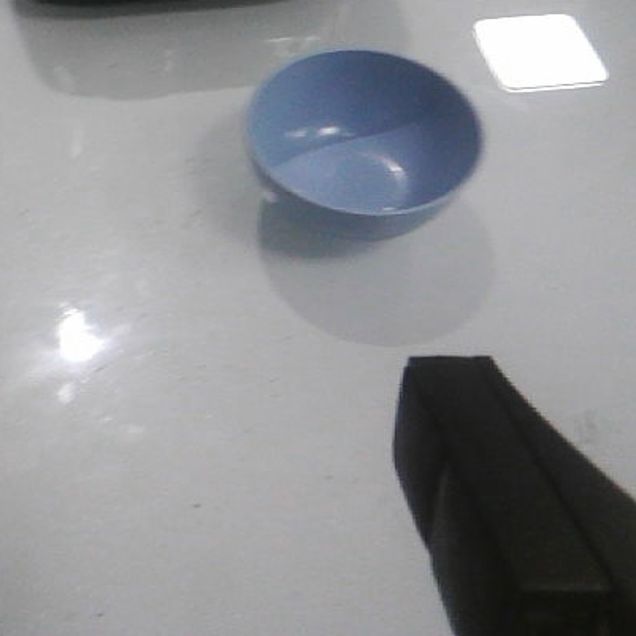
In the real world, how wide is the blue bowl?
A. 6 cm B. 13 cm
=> B.
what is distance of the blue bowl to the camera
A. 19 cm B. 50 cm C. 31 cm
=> B.
